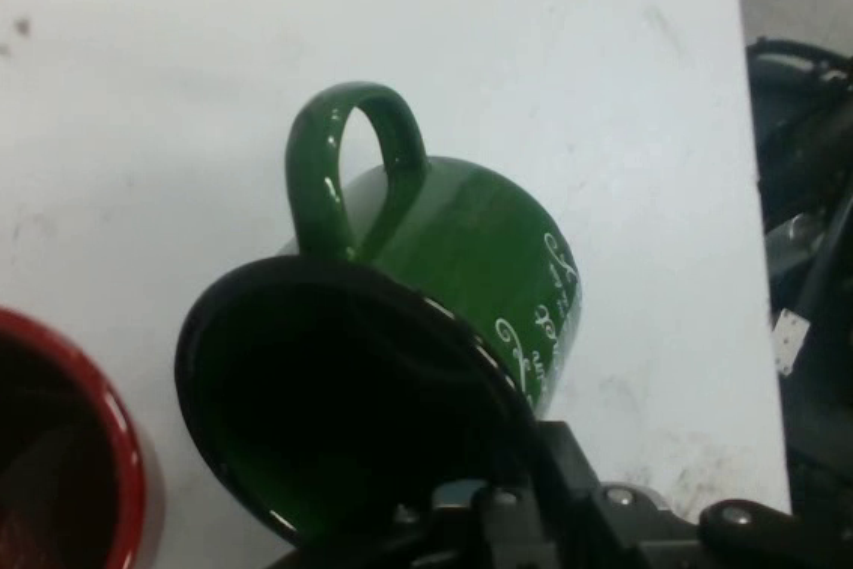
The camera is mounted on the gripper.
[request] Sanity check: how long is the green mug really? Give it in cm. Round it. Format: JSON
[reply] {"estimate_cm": 10}
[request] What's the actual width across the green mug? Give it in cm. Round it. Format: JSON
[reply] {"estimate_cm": 6}
